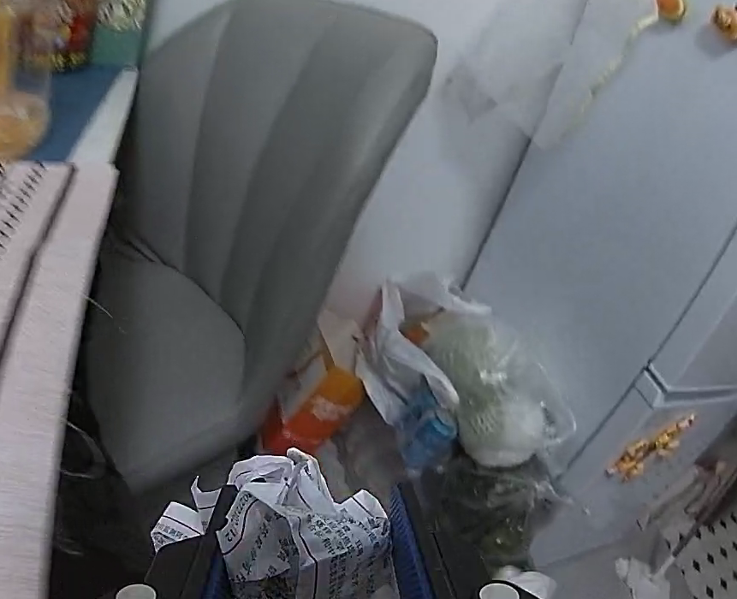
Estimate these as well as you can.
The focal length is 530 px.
**Question:** What's the spatial distance between the crumpled printed paper ball at pixel (306, 572) and the grey chair at pixel (246, 179) (centimeters)? Return JSON.
**Answer:** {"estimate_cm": 66.8}

**Question:** Could you estimate how far the grey chair at pixel (246, 179) is from the camera (centimeters)? Return JSON.
**Answer:** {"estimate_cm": 70.8}

**Question:** Camera distance of the crumpled printed paper ball at pixel (306, 572) (centimeters)? Return JSON.
**Answer:** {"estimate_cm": 9.9}

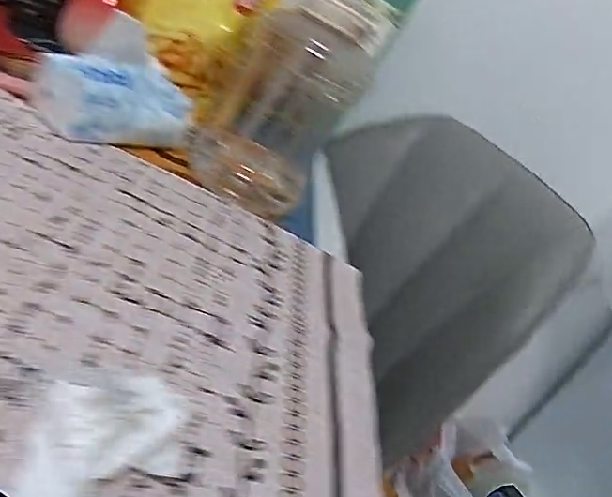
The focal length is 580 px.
**Question:** What's the spatial distance between point (449, 68) and point (319, 459) (centimeters)? Return JSON.
**Answer:** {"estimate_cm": 80.1}

**Question:** Could you estimate how far point (319, 459) is from the camera (centimeters)? Return JSON.
**Answer:** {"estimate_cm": 30.5}

**Question:** Camera distance of point (599, 293) (centimeters)? Return JSON.
**Answer:** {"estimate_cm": 111.8}

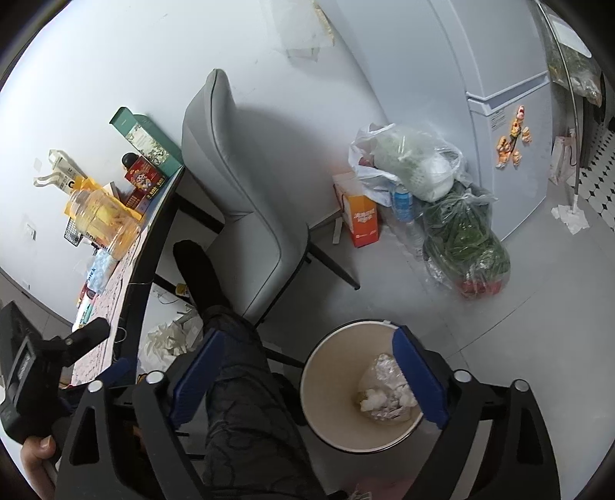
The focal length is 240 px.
**Question:** What's the spatial distance between the crumpled trash at pixel (384, 389) and the orange box at pixel (361, 219) (centimeters)? Return JSON.
**Answer:** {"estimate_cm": 63.0}

**Question:** Could you estimate how far the table at pixel (127, 269) is from the camera (centimeters)? Return JSON.
**Answer:** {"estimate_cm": 36.1}

**Question:** Camera distance of the crumpled trash at pixel (384, 389) (centimeters)? Return JSON.
**Answer:** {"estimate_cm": 51.7}

